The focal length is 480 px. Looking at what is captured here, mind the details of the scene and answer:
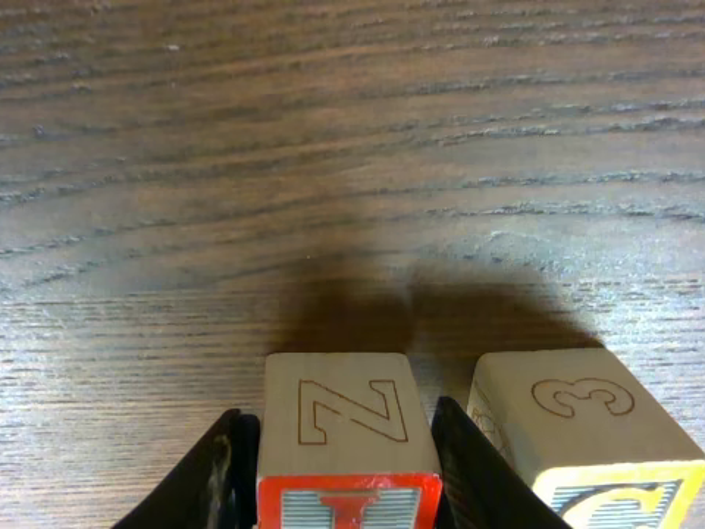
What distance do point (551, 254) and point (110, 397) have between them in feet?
0.318

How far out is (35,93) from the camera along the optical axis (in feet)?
0.237

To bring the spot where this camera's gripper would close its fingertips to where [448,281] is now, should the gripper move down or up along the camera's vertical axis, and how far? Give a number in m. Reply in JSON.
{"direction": "up", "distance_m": 0.031}

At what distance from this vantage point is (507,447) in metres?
0.089

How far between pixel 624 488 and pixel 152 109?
0.101m

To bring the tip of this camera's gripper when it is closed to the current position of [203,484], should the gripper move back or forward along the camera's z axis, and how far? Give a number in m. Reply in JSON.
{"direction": "back", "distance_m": 0.025}

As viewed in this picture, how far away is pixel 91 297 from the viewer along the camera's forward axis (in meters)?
0.090

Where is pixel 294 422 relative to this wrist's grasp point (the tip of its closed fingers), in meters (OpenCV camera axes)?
(-0.004, -0.007, -0.014)

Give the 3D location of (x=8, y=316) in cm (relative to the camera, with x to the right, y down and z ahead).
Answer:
(-6.8, 1.0, 9.0)

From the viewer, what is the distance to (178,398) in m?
0.103

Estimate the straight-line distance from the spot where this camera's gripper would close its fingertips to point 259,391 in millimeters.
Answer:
18

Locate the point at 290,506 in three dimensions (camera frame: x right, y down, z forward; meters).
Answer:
(-0.010, 0.038, 0.074)

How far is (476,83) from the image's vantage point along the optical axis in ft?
0.259

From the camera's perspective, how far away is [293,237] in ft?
0.288

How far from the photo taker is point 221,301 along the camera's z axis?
0.093 m

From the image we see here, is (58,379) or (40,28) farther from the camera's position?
(58,379)

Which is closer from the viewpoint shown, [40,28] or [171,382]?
[40,28]

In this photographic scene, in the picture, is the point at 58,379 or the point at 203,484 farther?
the point at 58,379

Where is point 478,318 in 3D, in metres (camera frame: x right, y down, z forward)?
(0.026, 0.011, 0.100)

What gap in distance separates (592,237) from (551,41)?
0.038 meters

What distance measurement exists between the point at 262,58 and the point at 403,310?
54 millimetres

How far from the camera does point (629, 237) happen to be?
0.095 metres

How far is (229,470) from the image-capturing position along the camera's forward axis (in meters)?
0.081

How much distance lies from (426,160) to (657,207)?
46mm

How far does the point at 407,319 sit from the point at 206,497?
50 millimetres
